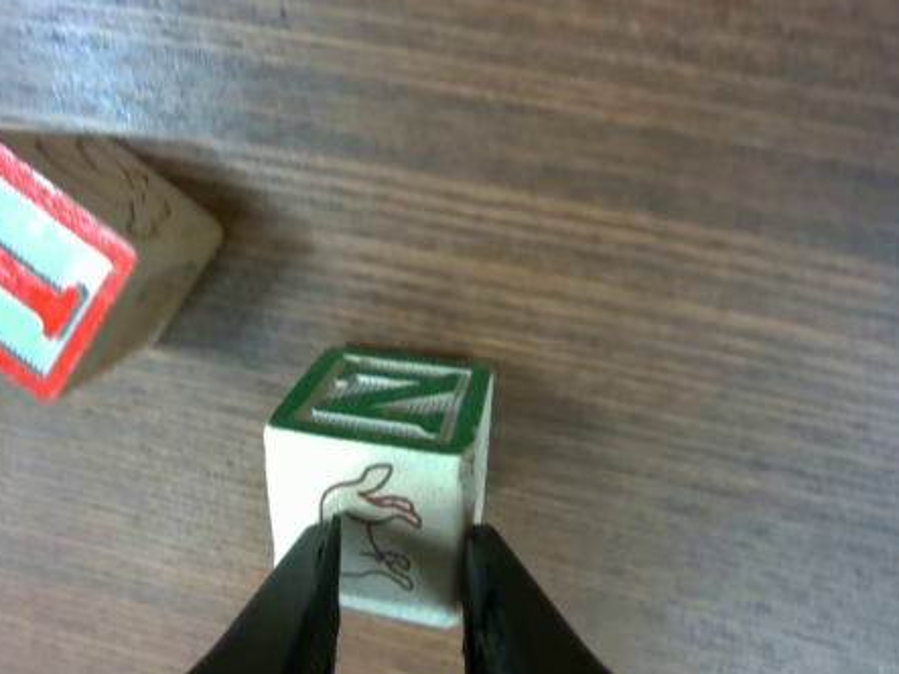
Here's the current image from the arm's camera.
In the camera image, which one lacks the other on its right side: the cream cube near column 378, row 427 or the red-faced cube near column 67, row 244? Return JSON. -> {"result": "the cream cube"}
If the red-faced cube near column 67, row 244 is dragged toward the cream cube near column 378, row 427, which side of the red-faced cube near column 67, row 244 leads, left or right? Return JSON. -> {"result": "right"}
